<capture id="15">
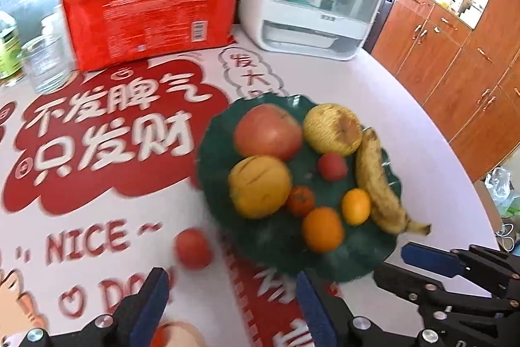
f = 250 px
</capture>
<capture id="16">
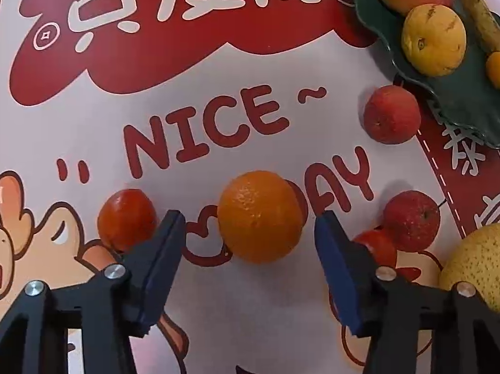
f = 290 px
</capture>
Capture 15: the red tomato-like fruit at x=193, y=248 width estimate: 3.0 cm.
